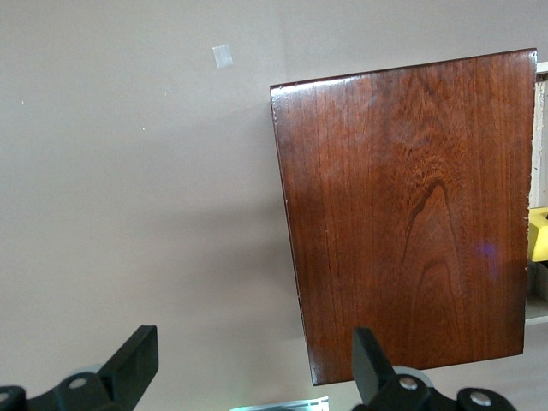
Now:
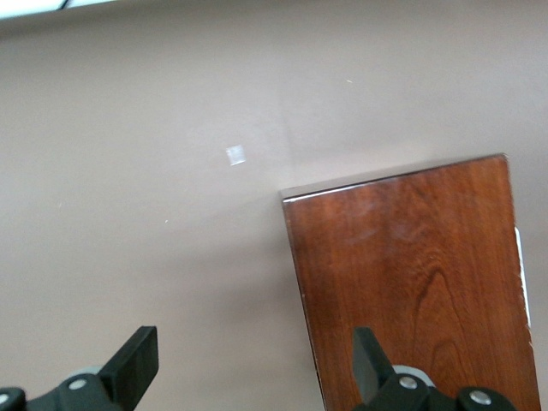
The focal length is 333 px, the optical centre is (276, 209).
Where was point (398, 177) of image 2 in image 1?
[406, 69]
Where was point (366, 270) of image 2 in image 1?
[358, 176]
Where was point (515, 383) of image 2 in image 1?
[503, 307]
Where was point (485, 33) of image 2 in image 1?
out of view
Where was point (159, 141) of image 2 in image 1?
[135, 34]
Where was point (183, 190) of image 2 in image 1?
[163, 94]
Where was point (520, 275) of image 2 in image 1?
[528, 194]
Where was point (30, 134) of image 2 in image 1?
out of view
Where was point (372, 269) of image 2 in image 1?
[366, 176]
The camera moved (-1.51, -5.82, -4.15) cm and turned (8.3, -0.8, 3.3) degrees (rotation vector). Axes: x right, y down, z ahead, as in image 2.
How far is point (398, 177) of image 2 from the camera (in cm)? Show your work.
Same point in image 1: (406, 69)
Lens distortion: small
With the camera's turn undone = (406, 69) rotated by (-8.3, 0.8, -3.3) degrees = (398, 115)
Shift in y = 115 - 177 = -62 px
Pixels from centre = 115 - 209 = -94 px
Depth = (focal length * move down - pixels from centre * move ahead) / shift = (333 * (-5.82) - (-94) * (-4.15)) / (-62) = (-1938.06 - 390.1) / (-62) = -2328.16 / (-62) = 37.6 cm
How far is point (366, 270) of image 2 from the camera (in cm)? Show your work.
Same point in image 1: (358, 176)
Lens distortion: small
With the camera's turn undone = (358, 176) rotated by (-8.3, 0.8, -3.3) degrees = (362, 220)
Shift in y = 220 - 270 = -50 px
Pixels from centre = 220 - 209 = 11 px
Depth = (focal length * move down - pixels from centre * move ahead) / shift = (333 * (-5.82) - 11 * (-4.15)) / (-50) = (-1938.06 - (-45.65)) / (-50) = -1892.41 / (-50) = 37.8 cm
